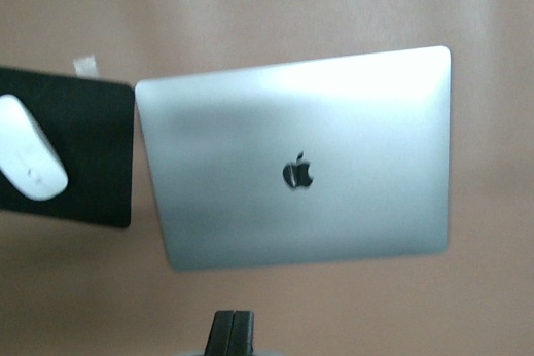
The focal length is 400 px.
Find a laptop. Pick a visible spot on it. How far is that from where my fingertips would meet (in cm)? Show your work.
Where the fingertips would meet: at (234, 334), depth ≈ 16.4 cm
Laptop: at (310, 161), depth ≈ 40.7 cm
Ahead = object depth - fingertip depth = 40.7 - 16.4 = 24.3 cm
Right of the fingertips ≈ 6.2 cm
Down from the fingertips ≈ -8.5 cm
Total distance = sqrt(ahead^2 + right^2 + down^2) = sqrt(24.3^2 + 6.2^2 + (-8.5)^2) = 26.5 cm
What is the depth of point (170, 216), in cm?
43.7
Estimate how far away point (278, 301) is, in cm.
46.4
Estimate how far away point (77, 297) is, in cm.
48.2
